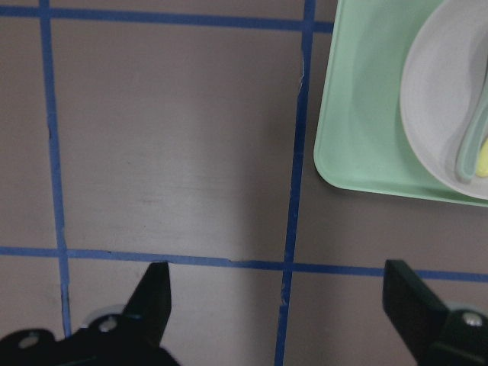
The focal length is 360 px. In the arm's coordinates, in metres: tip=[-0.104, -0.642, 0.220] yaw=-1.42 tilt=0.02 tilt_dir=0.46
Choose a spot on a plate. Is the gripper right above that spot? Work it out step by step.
Plate: pixel (444, 69)
Going straight down, the gripper lands at: (267, 182)
Error right in the picture ≈ 0.165 m
Error up in the picture ≈ 0.105 m
Picture right, in the arm's axes = (cos(yaw), sin(yaw)) = (cos(-1.42), sin(-1.42)) = (0.150, -0.989)
Picture up, in the arm's axes = (-sin(yaw), cos(yaw)) = (0.989, 0.150)
Move = error right × picture right + error up × picture up = 0.165 × (0.150, -0.989) + 0.105 × (0.989, 0.150) = (0.129, -0.147) m
New position = tip + move = (-0.104, -0.642) + (0.129, -0.147) = (0.025, -0.789) m
Distance to move = √(0.129² + (-0.147)²) = 0.196 m
Lined up (within 0.02 m)? 0.196 ≥ 0.02, so no
